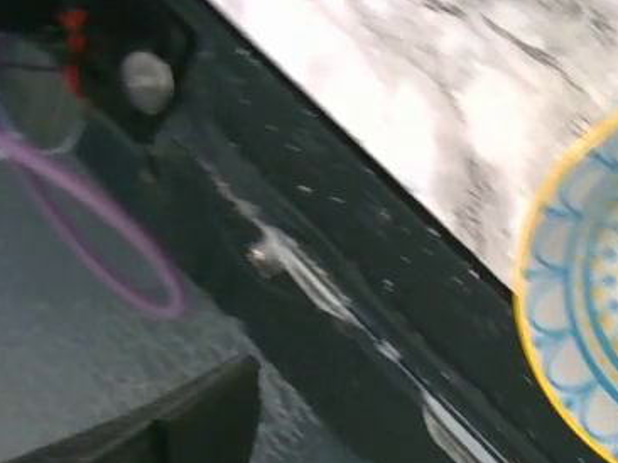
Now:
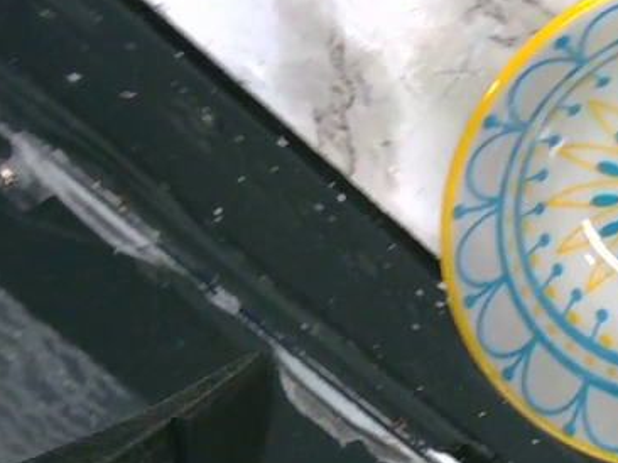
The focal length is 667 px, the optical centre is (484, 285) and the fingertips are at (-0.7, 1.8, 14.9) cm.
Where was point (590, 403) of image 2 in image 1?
out of view
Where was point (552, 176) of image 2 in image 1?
out of view
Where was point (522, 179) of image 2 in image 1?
[590, 255]
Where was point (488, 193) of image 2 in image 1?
[555, 263]
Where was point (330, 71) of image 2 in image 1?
[466, 181]
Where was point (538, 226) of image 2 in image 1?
[608, 294]
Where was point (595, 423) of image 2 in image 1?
out of view
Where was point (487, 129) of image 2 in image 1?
[544, 214]
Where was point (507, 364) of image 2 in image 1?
[570, 397]
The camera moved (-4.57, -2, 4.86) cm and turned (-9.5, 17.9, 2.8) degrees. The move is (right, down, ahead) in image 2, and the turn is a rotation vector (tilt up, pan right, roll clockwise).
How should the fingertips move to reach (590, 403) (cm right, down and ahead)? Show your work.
In image 1: out of view, so can't triangulate
Depth ≈ 17.7 cm
Right of the camera = (x - centre x) × depth / focal length = (590 - 484) × 17.7 / 667 = 2.8 cm
Down from the camera = (y - centre y) × depth / focal length = (403 - 285) × 17.7 / 667 = 3.1 cm
Offset = (right, down, depth) - fingertips = (2.8, 3.1, 17.7) - (-0.7, 1.8, 14.9) = (3.5, 1.3, 2.8) cm
Between the fingers? no
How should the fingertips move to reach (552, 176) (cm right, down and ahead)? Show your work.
In image 1: out of view, so can't triangulate
Depth ≈ 18.2 cm
Right of the camera = (x - centre x) × depth / focal length = (552 - 484) × 18.2 / 667 = 1.9 cm
Down from the camera = (y - centre y) × depth / focal length = (176 - 285) × 18.2 / 667 = -3.0 cm
Offset = (right, down, depth) - fingertips = (1.9, -3.0, 18.2) - (-0.7, 1.8, 14.9) = (2.6, -4.8, 3.3) cm
Between the fingers? no
